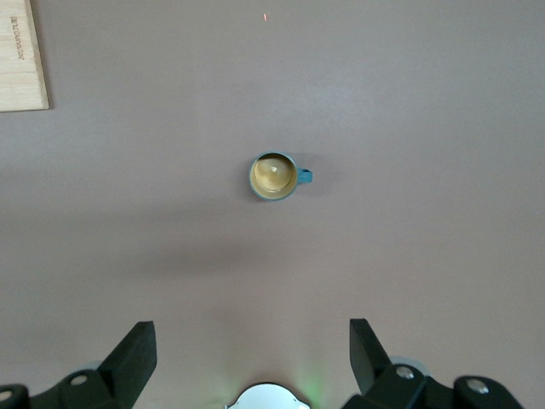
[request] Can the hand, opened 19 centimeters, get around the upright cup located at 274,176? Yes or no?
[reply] Yes
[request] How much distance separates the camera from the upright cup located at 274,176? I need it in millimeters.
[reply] Roughly 637 millimeters.
